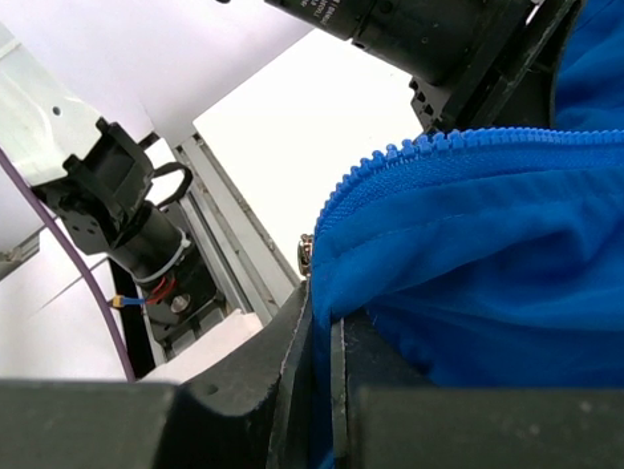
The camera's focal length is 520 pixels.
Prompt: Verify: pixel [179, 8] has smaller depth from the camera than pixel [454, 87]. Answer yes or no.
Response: no

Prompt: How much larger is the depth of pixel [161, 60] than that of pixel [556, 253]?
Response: 610 mm

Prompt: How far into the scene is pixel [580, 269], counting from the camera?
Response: 137 mm

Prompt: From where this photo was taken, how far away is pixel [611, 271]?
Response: 139 mm

